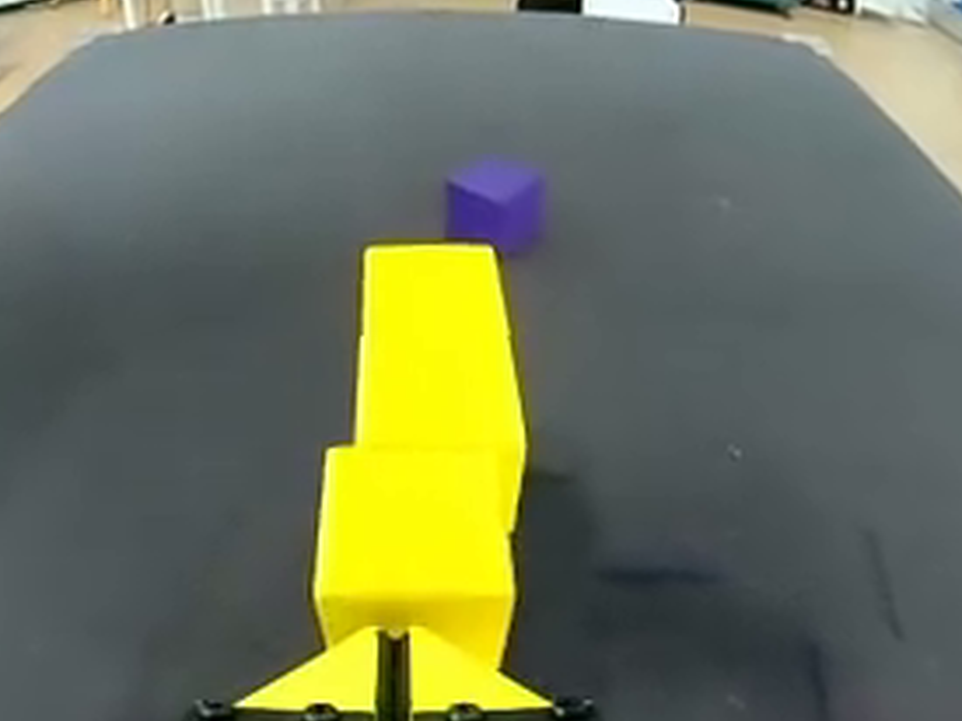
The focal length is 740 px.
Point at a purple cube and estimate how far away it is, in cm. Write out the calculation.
Location: (494, 197)
Edge pixels: (449, 206), (540, 206)
Size in pixels = 540 − 449 = 91 px
Actual size ≈ 4.0 cm
Depth = focal length × actual size / size in pixels = 740 × 4.0 / 91 = 32.5 cm
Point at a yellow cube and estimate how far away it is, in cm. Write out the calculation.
Location: (411, 547)
Edge pixels: (316, 544), (508, 560)
Size in pixels = √((508 − 316)² + (560 − 544)²) = 193 px
Actual size ≈ 3.0 cm
Depth = focal length × actual size / size in pixels = 740 × 3.0 / 193 = 11.5 cm
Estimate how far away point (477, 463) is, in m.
0.125
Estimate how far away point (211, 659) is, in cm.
18.7
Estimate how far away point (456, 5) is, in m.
3.084
